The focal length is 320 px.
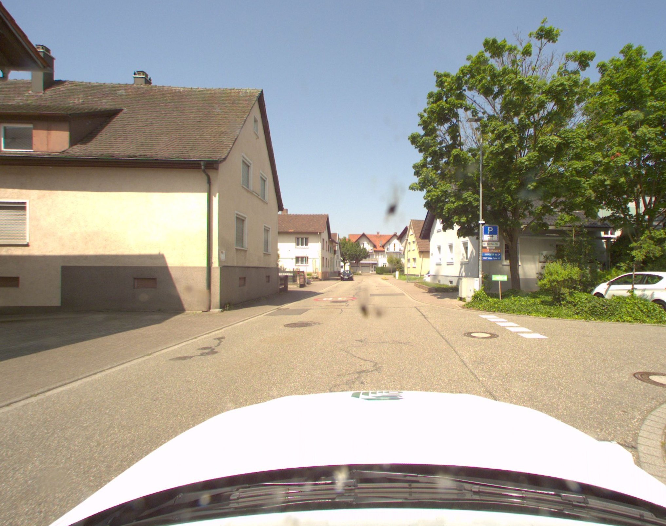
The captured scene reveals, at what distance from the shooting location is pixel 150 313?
11.8 metres

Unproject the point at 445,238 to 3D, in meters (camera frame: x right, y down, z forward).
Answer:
(9.01, -1.96, 24.36)

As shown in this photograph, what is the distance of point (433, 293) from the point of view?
61.1 feet

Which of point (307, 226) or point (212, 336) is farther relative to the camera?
point (307, 226)

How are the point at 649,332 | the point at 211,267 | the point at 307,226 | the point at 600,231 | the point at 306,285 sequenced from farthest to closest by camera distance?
the point at 307,226 > the point at 306,285 > the point at 600,231 > the point at 211,267 > the point at 649,332

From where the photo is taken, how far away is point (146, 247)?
12.5 metres

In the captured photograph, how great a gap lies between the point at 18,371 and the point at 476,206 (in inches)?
572

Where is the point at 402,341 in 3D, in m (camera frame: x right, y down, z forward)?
(1.52, 1.65, 6.59)

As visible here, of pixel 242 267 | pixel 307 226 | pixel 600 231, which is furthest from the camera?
pixel 307 226

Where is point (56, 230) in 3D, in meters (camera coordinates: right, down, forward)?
(-9.68, -1.12, 12.73)

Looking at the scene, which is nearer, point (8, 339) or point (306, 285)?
point (8, 339)

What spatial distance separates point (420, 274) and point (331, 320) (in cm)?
3934

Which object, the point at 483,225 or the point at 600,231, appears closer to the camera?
the point at 483,225

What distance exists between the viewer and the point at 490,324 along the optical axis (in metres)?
8.11

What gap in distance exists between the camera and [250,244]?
15567mm

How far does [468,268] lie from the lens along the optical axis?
20.5m

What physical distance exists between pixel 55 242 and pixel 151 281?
352cm

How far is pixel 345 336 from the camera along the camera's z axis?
24.2 ft

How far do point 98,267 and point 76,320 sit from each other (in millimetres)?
2905

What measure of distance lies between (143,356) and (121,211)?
8.12 meters

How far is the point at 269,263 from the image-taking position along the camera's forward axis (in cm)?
1868

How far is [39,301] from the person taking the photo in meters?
12.7

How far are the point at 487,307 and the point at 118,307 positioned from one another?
1336 centimetres
